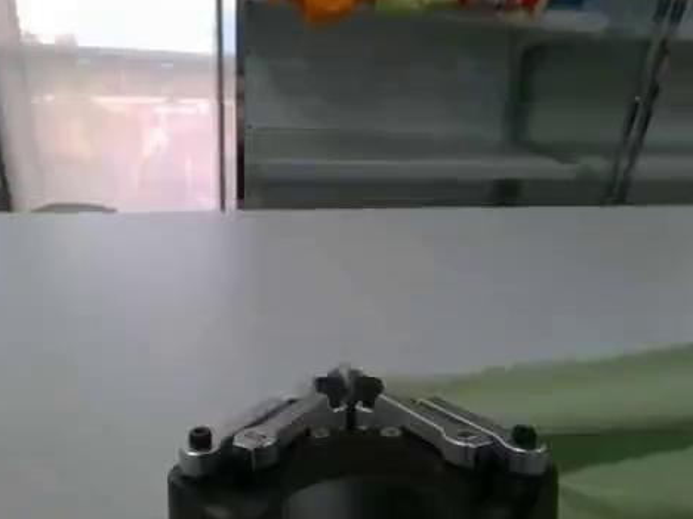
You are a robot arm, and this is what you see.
Measured from the camera, the closer of the spot at pixel (421,374) and the spot at pixel (678,271) is the spot at pixel (421,374).
Measured point to point, the spot at pixel (653,299) and the spot at pixel (421,374) are 26.0 cm apart.
Of the spot at pixel (276,9) and the spot at pixel (622,256), the shallower in depth is the spot at pixel (622,256).
Seen from the camera, the spot at pixel (68,110) lies at a depth of 144.9 cm.
The spot at pixel (270,197) lies at roughly 148.0 cm from the camera.
The depth of the spot at pixel (653,299) is 43.6 cm.
